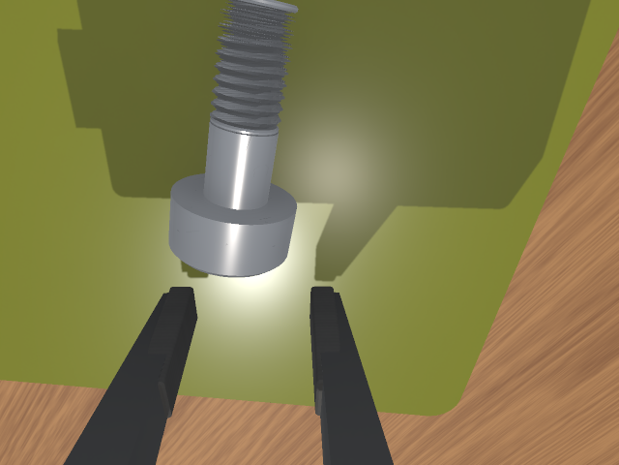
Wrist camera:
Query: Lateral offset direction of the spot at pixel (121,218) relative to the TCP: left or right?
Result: Left, as far as I can tell.
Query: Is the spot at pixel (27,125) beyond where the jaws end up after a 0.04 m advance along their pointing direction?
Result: No.
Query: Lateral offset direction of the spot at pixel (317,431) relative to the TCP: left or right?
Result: Right, that's it.
